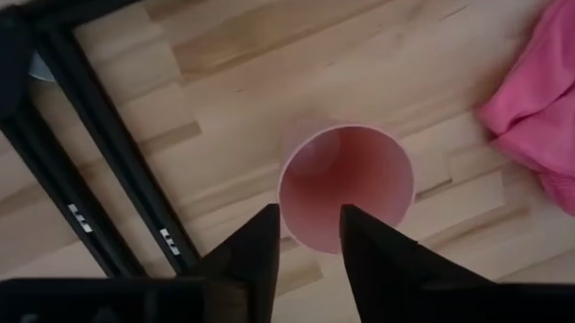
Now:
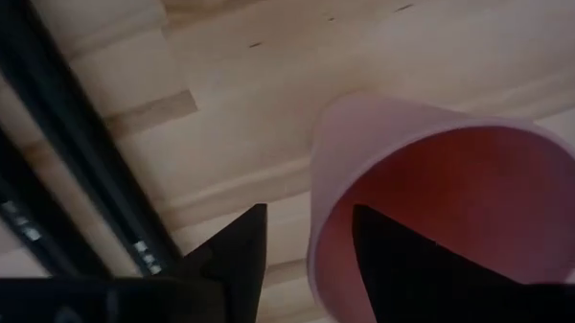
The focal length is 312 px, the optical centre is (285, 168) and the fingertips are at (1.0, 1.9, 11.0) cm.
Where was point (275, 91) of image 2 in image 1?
[253, 119]
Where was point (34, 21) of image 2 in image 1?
[97, 82]
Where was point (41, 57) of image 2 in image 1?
[103, 105]
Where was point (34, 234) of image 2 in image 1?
[88, 228]
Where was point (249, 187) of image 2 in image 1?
[238, 185]
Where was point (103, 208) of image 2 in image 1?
[138, 205]
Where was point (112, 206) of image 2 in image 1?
[145, 203]
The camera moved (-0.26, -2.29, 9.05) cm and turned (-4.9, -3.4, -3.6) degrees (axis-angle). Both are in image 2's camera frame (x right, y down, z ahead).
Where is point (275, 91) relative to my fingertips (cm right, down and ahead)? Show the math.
Same point in image 1: (253, 119)
Lens distortion: small
Without the rotation = (253, 119) rotated by (4.9, 3.4, 3.6) degrees = (275, 90)
Parallax in y = 90 - 91 = -1 px, too small to triangulate
Estimated depth ~ 17.7 cm
Right of the camera = (x - centre x) * depth / focal length = (275 - 285) * 17.7 / 312 = -0.6 cm
Down from the camera = (y - centre y) * depth / focal length = (91 - 168) * 17.7 / 312 = -4.4 cm
From the fingertips = (right, down, depth) - fingertips = (-0.6, -4.4, 17.7) - (1.0, 1.9, 11.0) = (-1.6, -6.3, 6.7) cm
Between the fingers? no
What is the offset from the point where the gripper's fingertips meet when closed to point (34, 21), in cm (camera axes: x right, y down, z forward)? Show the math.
Same point in image 1: (97, 82)
Lens distortion: small
Without the rotation = (97, 82) rotated by (4.9, 3.4, 3.6) degrees = (123, 45)
Parallax in x = 123 - 34 = 89 px
Pixels from centre = 123 - 285 = -162 px
Depth = (focal length * move right - pixels from centre * move ahead) / parallax = (312 * (-0.26) - (-162) * 9.05) / 89 = (-81.12 - (-1466.1)) / 89 = 1384.98 / 89 = 15.6 cm
Right of the camera ~ -12.7 cm
Down from the camera ~ -7.4 cm
From the fingertips = (right, down, depth) - fingertips = (-12.7, -7.4, 15.6) - (1.0, 1.9, 11.0) = (-13.7, -9.3, 4.6) cm
Between the fingers? no
